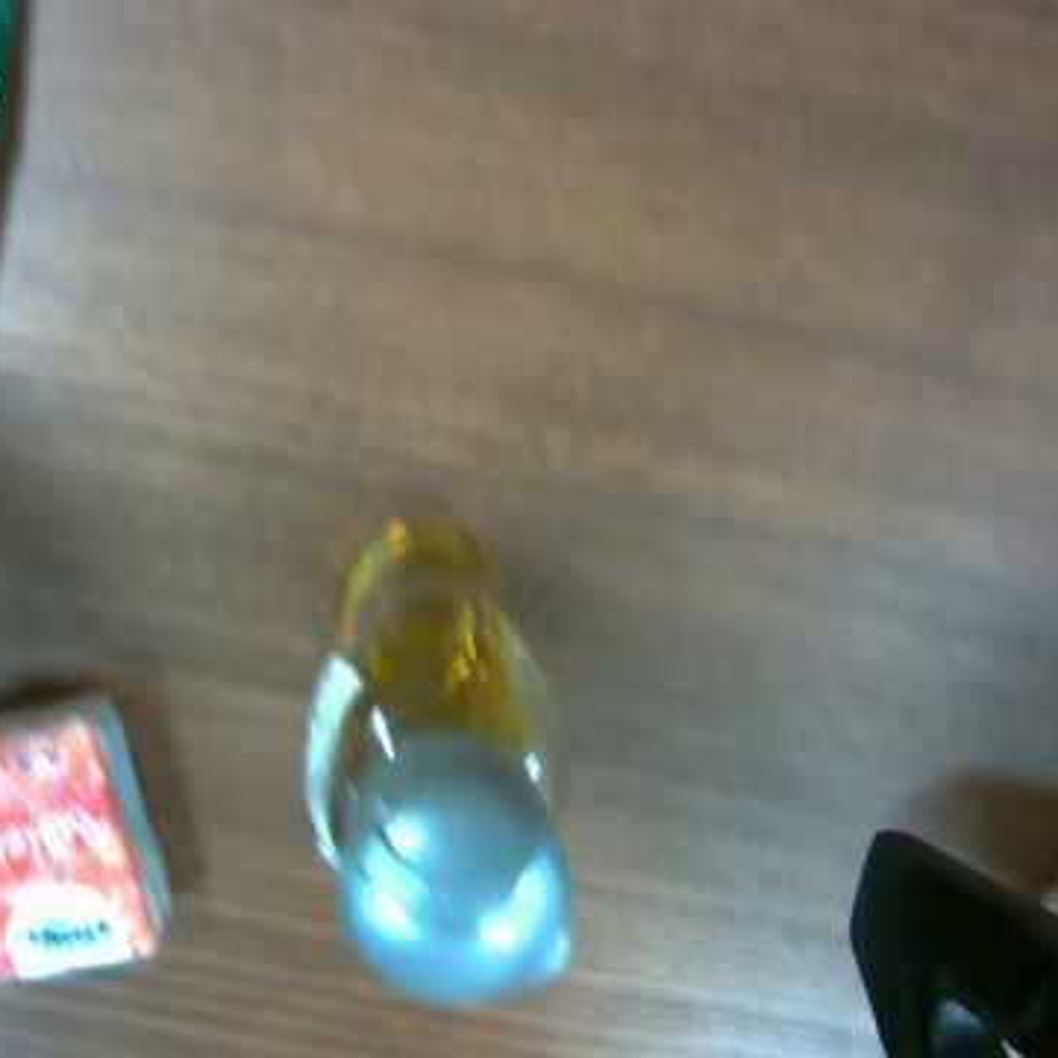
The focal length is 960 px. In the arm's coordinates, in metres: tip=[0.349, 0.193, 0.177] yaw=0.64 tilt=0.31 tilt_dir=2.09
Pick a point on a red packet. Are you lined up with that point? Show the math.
Red packet: pixel (36, 806)
Going straight down, the gripper lands at: (376, 571)
Gap right in the picture ≈ -0.095 m
Gap up in the picture ≈ -0.063 m
Picture right, in the arm's axes = (cos(yaw), sin(yaw)) = (cos(0.64), sin(0.64)) = (0.802, 0.597)
Picture up, in the arm's axes = (-sin(yaw), cos(yaw)) = (-0.597, 0.802)
Move = gap right × picture right + gap up × picture up = -0.095 × (0.802, 0.597) + (-0.063) × (-0.597, 0.802) = (-0.039, -0.107) m
Goal = tip + move = (0.349, 0.193) + (-0.039, -0.107) = (0.310, 0.086) m
Distance to move = √((-0.039)² + (-0.107)²) = 0.114 m
Lined up (within 0.02 m)? 0.114 ≥ 0.02, so no
